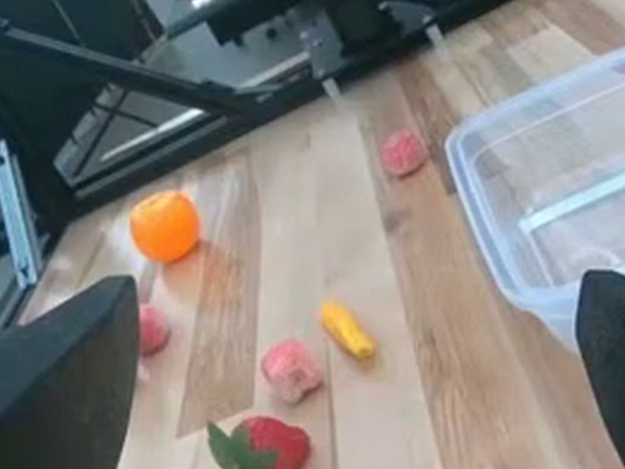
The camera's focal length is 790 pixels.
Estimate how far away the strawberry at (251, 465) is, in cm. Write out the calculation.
Real size ≈ 3.5 cm
Edges: (219, 465), (301, 465)
Size in the image = 301 − 219 = 82 px
Depth = focal length × real size ÷ size in the image = 790 × 3.5 ÷ 82 = 33.7 cm
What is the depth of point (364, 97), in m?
0.696
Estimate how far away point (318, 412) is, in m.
0.369
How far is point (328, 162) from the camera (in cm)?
61.6
